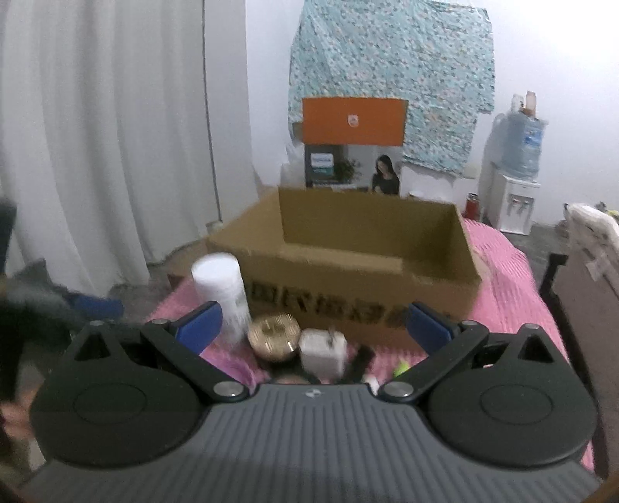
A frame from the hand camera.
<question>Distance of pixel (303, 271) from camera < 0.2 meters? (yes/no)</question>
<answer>no</answer>
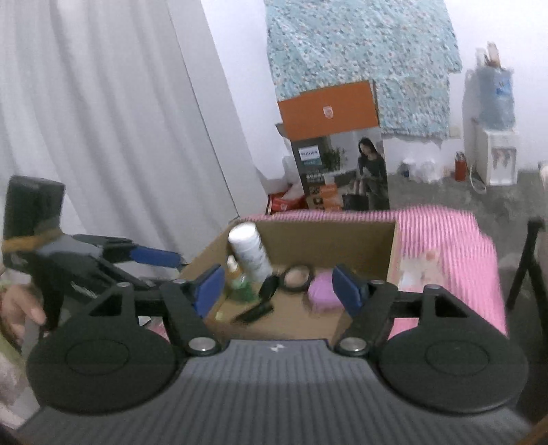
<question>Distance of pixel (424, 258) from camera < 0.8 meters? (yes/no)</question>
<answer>yes</answer>
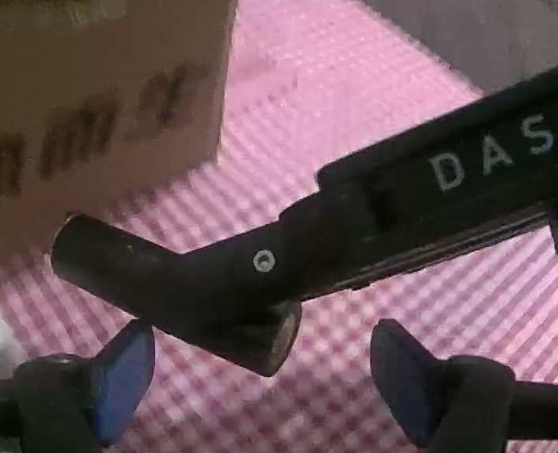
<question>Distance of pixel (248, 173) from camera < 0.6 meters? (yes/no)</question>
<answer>yes</answer>
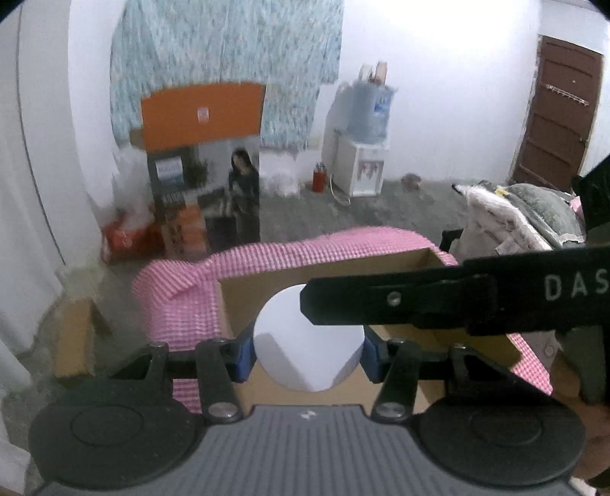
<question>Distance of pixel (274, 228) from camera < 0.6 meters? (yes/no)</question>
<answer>no</answer>
